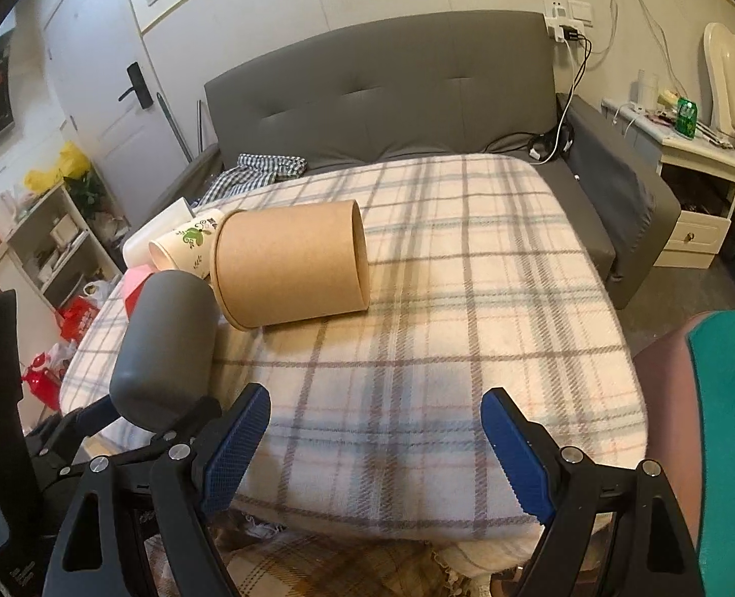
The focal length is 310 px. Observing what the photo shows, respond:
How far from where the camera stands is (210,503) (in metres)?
0.058

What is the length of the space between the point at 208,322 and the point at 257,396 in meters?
0.127

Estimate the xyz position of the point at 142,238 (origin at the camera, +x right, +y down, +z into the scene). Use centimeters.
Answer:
(-26.6, -7.2, 29.4)

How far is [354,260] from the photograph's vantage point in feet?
0.563

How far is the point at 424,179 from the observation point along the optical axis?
33.6 centimetres

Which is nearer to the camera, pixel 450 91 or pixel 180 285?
pixel 180 285

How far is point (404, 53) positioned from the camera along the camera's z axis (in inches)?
26.93

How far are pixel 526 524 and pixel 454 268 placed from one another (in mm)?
179

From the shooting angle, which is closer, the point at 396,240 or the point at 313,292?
the point at 313,292

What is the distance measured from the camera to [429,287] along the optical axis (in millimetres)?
220

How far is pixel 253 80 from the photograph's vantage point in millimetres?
815

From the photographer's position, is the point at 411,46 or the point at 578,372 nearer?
the point at 578,372

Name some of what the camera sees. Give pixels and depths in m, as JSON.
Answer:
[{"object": "grey cup", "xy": [169, 348], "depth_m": 0.162}, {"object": "grey sofa", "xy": [403, 96], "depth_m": 0.773}]

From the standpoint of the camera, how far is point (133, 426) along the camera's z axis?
0.620ft

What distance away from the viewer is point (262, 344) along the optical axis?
0.724 feet

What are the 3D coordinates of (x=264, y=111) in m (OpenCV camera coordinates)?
(-0.356, -0.637, 0.886)

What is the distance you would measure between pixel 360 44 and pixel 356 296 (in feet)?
2.936

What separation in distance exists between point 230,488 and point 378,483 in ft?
0.290
